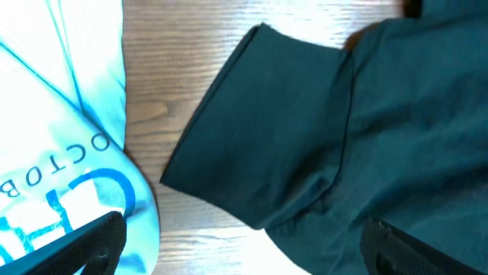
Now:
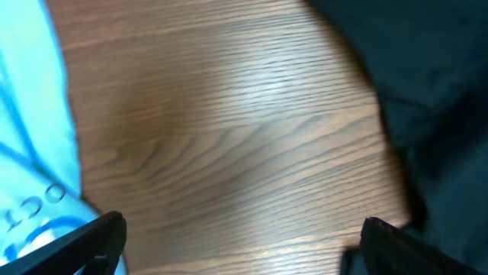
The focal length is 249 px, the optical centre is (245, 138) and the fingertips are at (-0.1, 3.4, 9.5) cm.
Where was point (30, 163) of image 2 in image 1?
[78, 109]
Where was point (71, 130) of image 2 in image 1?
[122, 77]
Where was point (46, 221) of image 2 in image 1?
[88, 171]
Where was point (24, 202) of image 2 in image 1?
[70, 147]
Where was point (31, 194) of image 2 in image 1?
[76, 141]
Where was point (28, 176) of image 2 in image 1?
[75, 121]
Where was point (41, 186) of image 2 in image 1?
[87, 134]
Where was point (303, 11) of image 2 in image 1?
out of view
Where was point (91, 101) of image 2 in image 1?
[145, 49]
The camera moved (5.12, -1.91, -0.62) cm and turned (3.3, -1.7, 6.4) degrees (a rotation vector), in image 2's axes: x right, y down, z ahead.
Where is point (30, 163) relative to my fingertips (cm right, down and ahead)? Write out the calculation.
Same point in image 1: (78, 109)
Lens distortion: small
Without the rotation = (78, 109) rotated by (-3.3, 1.7, -6.4) degrees = (88, 142)
Shift in x = 88 - 30 = 58 px
Pixels from centre = 88 - 245 = -157 px
Depth = (focal length · move right - pixels from centre · move ahead) / shift = (249 · 5.12 - (-157) · (-0.62)) / 58 = (1274.88 - 97.34) / 58 = 1177.54 / 58 = 20.3 cm
Right of the camera ≈ -17.8 cm
Down from the camera ≈ 2.1 cm
From the fingertips = (right, down, depth) - fingertips = (-17.8, 2.1, 20.3) - (-0.1, 3.4, 9.5) = (-17.7, -1.3, 10.8) cm
Is that point where the fingertips would close? no
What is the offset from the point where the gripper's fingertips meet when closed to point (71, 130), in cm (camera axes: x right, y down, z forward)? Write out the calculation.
Same point in image 1: (122, 77)
Lens distortion: small
Without the rotation = (122, 77) rotated by (-3.3, 1.7, -6.4) degrees = (127, 106)
Shift in x = 127 - 71 = 56 px
Pixels from centre = 127 - 245 = -118 px
Depth = (focal length · move right - pixels from centre · move ahead) / shift = (249 · 5.12 - (-118) · (-0.62)) / 56 = (1274.88 - 73.16) / 56 = 1201.72 / 56 = 21.5 cm
Right of the camera = (x - centre x) · depth / focal length = (71 - 245) · 21.5 / 249 = -15.0 cm
Down from the camera = (y - centre y) · depth / focal length = (130 - 138) · 21.5 / 249 = -0.7 cm
From the fingertips = (right, down, depth) - fingertips = (-15.0, -0.7, 21.5) - (-0.1, 3.4, 9.5) = (-14.9, -4.1, 12.0) cm
Is that point where the fingertips would close? no
